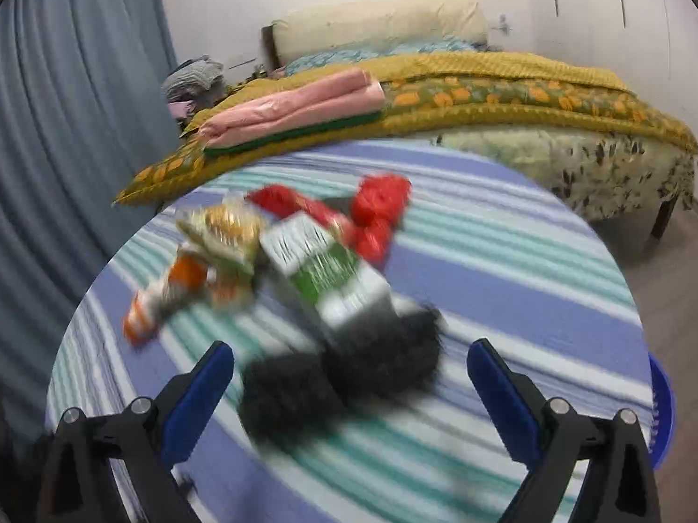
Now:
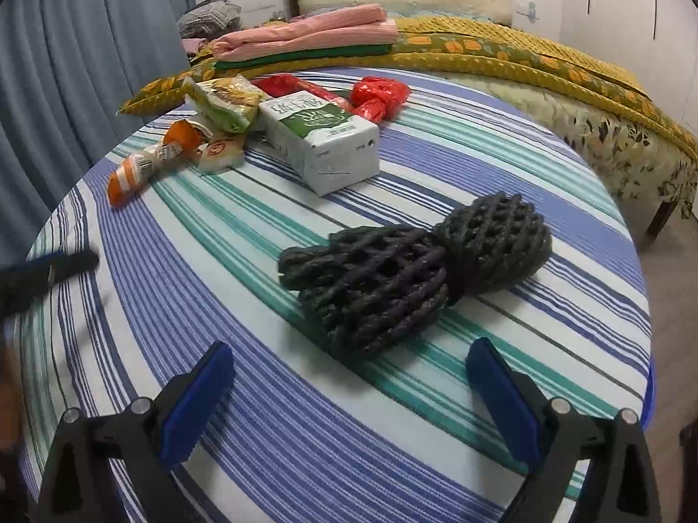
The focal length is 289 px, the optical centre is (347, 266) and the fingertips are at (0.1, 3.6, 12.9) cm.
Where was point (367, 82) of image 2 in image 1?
[365, 191]
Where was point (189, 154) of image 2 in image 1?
[199, 290]
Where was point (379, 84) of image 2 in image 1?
[379, 190]
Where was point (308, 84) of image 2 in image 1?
[305, 199]
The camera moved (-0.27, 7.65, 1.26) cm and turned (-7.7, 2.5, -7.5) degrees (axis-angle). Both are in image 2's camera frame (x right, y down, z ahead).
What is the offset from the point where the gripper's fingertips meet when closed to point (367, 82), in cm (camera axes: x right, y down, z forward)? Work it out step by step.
Same point in image 1: (365, 191)
Lens distortion: too large to triangulate
Depth by eye ≈ 23.7 cm
Right of the camera ≈ 1.9 cm
Down from the camera ≈ -17.7 cm
Offset = (right, down, depth) − fingertips = (1.9, -17.7, 23.7) − (0.1, 3.6, 12.9) = (1.8, -21.3, 10.8) cm
Is that point where the fingertips would close? no
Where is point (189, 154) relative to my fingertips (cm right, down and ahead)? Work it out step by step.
Same point in image 1: (199, 290)
Lens distortion: too large to triangulate
Depth by eye ≈ 23.9 cm
Right of the camera ≈ -15.6 cm
Down from the camera ≈ -11.1 cm
Offset = (right, down, depth) − fingertips = (-15.6, -11.1, 23.9) − (0.1, 3.6, 12.9) = (-15.7, -14.7, 11.0) cm
Is that point where the fingertips would close? no
